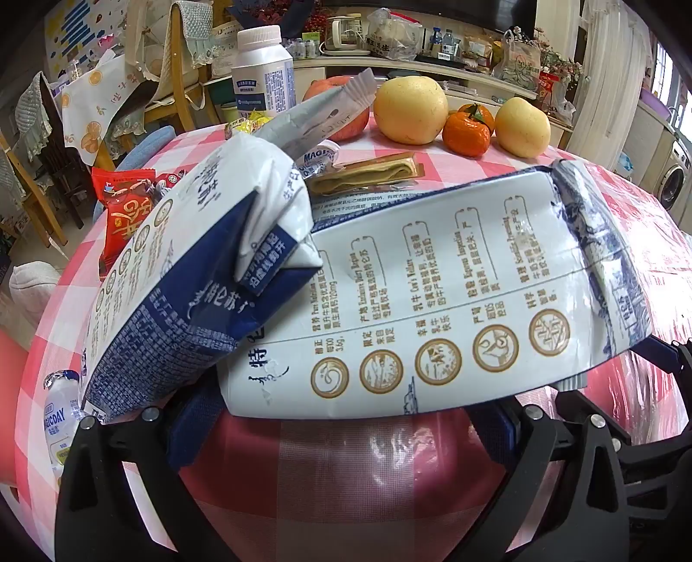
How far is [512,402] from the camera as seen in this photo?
0.070 metres

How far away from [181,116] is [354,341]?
1332 mm

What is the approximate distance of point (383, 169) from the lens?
0.154m

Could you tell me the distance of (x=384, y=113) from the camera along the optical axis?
0.224 meters

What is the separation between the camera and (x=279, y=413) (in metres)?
0.073

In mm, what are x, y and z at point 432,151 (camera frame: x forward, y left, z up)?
(242, -95, 136)

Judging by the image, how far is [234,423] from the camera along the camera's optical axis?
98mm

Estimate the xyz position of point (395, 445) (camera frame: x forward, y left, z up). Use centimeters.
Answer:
(9.4, -2.2, -6.8)

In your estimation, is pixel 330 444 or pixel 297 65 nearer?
pixel 330 444

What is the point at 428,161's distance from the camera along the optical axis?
227mm

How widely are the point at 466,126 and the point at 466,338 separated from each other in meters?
0.252

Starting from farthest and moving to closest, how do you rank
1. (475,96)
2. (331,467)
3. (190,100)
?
(475,96)
(190,100)
(331,467)

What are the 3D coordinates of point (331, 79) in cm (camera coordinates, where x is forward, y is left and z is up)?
(21.6, 1.0, 21.0)

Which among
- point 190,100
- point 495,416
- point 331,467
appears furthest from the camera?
point 190,100

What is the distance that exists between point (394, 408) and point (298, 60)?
4.363ft

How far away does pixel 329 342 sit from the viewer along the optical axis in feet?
0.241

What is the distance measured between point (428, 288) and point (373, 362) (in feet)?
0.080

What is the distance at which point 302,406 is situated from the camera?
7.1 cm

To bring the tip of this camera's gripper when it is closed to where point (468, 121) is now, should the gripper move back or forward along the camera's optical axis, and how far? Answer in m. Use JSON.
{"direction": "forward", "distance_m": 0.084}

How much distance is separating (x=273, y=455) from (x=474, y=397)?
83 millimetres

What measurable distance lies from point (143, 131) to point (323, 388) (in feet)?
4.687

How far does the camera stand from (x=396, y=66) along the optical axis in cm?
89.9

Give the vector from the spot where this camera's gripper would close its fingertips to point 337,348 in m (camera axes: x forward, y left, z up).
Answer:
(-0.058, 0.001, 0.016)

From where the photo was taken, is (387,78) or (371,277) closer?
(371,277)

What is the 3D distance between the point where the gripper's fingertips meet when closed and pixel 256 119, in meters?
0.201

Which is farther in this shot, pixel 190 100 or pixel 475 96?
pixel 475 96

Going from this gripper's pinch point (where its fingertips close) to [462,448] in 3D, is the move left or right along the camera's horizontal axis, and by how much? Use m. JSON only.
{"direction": "right", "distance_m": 0.053}
